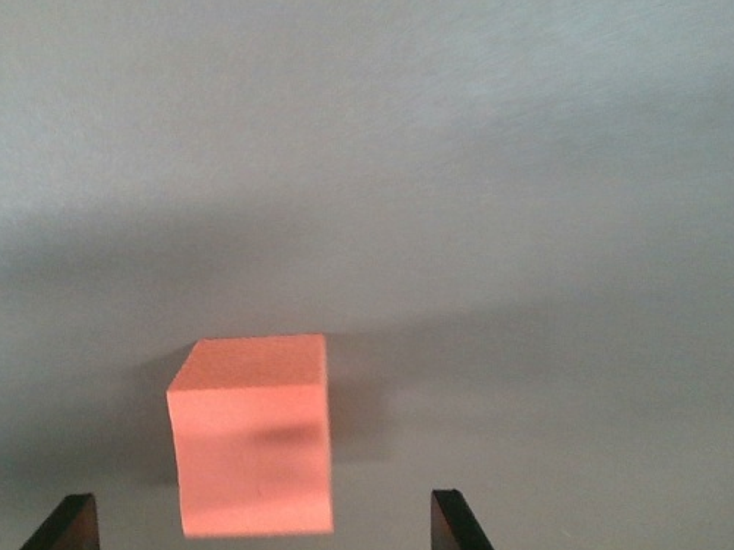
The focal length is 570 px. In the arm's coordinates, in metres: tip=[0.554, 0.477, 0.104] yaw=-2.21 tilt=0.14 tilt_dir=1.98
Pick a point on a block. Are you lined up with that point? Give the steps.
Block: pixel (252, 436)
Where the gripper would land: (276, 443)
Error right in the picture: about -0.008 m
Error up in the picture: about 0.003 m
Picture right, in the arm's axes = (cos(yaw), sin(yaw)) = (cos(-2.21), sin(-2.21)) = (-0.597, -0.803)
Picture up, in the arm's axes = (-sin(yaw), cos(yaw)) = (0.803, -0.597)
Move = error right * picture right + error up * picture up = -0.008 * (-0.597, -0.803) + 0.003 * (0.803, -0.597) = (0.007, 0.005) m
Goal = tip + move = (0.554, 0.477) + (0.007, 0.005) = (0.561, 0.482) m
Distance to move = sqrt(0.007^2 + 0.005^2) = 0.009 m
Lined up (within 0.02 m)? 0.009 < 0.02, so yes
